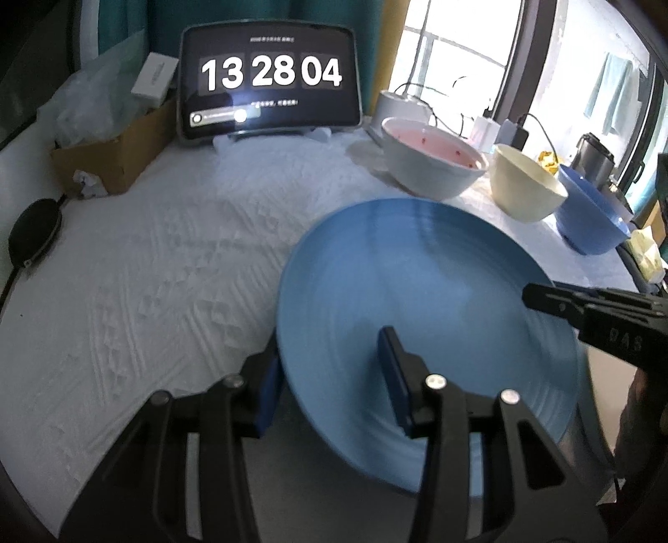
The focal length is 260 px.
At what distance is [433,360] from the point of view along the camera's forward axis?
12.3 cm

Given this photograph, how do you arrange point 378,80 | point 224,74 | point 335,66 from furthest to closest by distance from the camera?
point 378,80
point 335,66
point 224,74

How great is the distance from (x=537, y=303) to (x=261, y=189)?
0.237 m

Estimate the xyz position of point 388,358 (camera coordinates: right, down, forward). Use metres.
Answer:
(0.023, 0.036, 0.098)

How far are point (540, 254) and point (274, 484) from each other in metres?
0.324

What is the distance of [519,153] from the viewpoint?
27.0 centimetres

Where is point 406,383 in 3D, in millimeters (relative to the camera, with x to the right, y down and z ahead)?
(25, 38, 78)

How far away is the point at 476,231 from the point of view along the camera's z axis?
0.174 meters

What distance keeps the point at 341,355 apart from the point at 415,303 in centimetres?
5.8

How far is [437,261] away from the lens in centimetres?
16.7

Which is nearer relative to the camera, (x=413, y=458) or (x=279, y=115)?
(x=413, y=458)

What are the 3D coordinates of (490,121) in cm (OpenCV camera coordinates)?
(25.6, -24.0, 30.5)

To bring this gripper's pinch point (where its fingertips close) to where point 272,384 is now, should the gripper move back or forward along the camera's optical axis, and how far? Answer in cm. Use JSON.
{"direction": "back", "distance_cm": 4.6}

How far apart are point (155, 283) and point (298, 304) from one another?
0.104 m

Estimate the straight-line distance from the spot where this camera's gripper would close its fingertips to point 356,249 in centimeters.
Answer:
5.8

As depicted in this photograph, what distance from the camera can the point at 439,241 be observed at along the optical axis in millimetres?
177

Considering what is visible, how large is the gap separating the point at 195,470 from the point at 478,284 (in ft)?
0.667

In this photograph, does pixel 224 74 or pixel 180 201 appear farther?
pixel 224 74

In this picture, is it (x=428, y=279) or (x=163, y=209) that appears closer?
(x=428, y=279)

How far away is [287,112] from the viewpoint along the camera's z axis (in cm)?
28.0

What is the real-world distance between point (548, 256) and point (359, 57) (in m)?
0.379

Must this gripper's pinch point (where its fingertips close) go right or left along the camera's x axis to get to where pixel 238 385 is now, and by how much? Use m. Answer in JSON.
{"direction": "left", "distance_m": 0.031}

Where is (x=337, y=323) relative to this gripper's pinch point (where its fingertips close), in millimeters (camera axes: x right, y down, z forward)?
(3, -8, -3)

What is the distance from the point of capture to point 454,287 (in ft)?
0.509

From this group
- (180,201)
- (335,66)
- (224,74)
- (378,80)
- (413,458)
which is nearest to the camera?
(413,458)

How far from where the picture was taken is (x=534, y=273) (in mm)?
148

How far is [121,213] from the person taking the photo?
176mm
